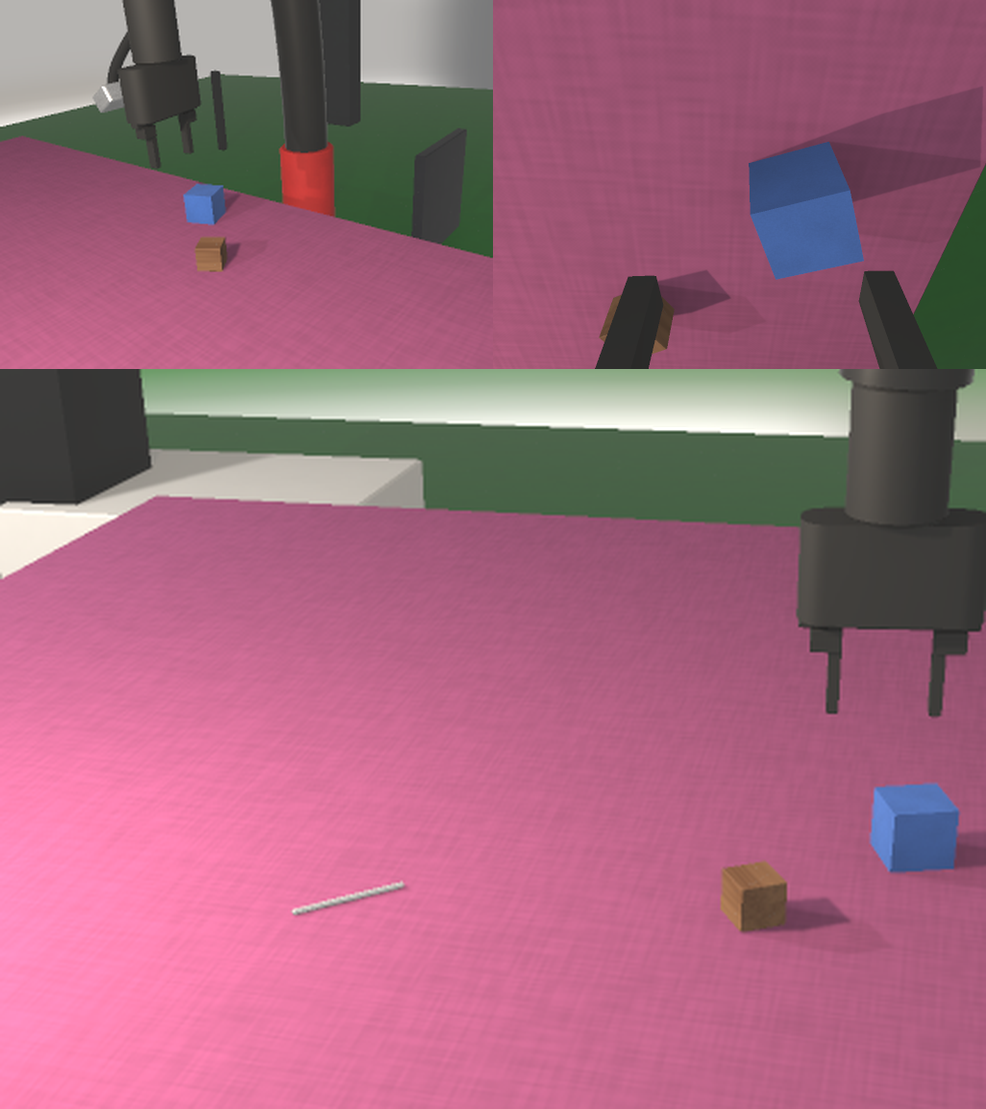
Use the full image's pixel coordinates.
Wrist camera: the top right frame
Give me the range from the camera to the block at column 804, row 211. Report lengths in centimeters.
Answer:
roughly 13.8 cm
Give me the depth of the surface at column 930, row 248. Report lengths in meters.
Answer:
roughly 0.201 m
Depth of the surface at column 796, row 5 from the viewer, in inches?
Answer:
roughly 5.2 in
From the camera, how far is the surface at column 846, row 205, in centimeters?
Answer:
roughly 13.6 cm
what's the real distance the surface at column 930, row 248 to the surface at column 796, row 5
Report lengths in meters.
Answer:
roughly 0.149 m
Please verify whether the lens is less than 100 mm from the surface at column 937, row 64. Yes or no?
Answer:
no
